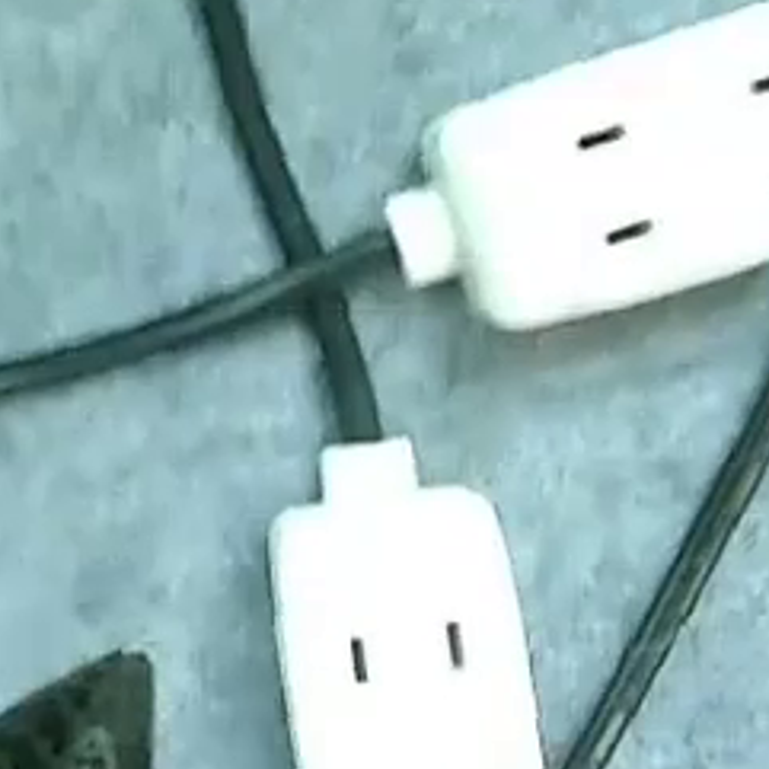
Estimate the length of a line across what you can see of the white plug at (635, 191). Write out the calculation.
Real size ≈ 3.1 cm
Opposite edges: (593, 62), (668, 292)
Size in the image = sqrt((668 - 593)^2 + (292 - 62)^2) = 242 px
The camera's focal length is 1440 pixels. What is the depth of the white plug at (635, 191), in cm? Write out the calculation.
Depth = focal length * real size / size in the image = 1440 * 3.1 / 242 = 18.4 cm
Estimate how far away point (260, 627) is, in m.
0.207
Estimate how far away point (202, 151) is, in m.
0.201
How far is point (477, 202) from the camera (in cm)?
18.7
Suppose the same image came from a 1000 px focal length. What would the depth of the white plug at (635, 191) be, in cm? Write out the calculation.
Depth = focal length * real size / size in the image = 1000 * 3.1 / 242 = 12.8 cm
